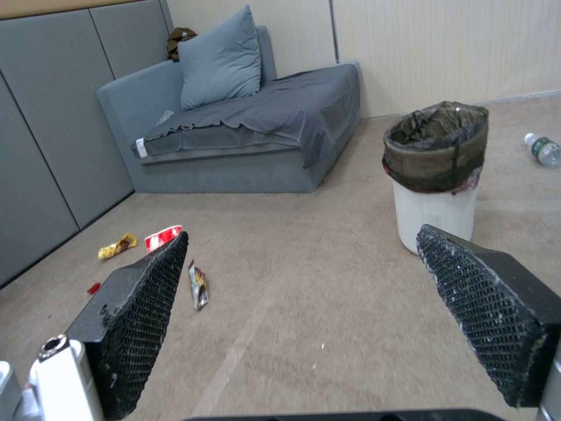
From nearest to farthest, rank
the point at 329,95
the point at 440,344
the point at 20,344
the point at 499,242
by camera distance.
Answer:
the point at 440,344
the point at 499,242
the point at 20,344
the point at 329,95

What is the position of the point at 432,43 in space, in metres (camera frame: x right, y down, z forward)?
(0.861, -0.719, 1.594)

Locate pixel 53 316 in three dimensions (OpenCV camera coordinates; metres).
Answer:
(-0.892, 0.303, 1.118)

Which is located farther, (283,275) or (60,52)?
(60,52)

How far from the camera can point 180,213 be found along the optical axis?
158.9cm

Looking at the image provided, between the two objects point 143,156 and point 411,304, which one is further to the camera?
point 143,156

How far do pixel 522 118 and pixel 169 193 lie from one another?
1.970 m

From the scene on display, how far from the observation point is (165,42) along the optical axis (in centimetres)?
229.5

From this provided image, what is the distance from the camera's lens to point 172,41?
7.500 ft

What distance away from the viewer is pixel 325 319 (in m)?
0.788

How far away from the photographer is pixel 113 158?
6.308ft

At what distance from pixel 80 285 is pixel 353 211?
1.201 m

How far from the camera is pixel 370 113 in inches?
75.69

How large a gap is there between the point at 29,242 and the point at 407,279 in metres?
1.842

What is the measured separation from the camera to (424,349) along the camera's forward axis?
0.640 metres

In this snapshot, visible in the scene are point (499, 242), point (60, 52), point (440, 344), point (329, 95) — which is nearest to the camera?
point (440, 344)

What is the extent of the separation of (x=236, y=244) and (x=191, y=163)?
683 millimetres

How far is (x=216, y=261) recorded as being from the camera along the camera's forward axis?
3.683 feet

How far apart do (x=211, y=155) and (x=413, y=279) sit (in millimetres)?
1140

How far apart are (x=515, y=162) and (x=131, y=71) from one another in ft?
7.481

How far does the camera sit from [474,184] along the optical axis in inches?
29.23

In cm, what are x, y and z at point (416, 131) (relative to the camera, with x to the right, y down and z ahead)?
(43.9, -19.8, 91.4)

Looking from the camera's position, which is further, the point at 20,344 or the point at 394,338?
the point at 20,344
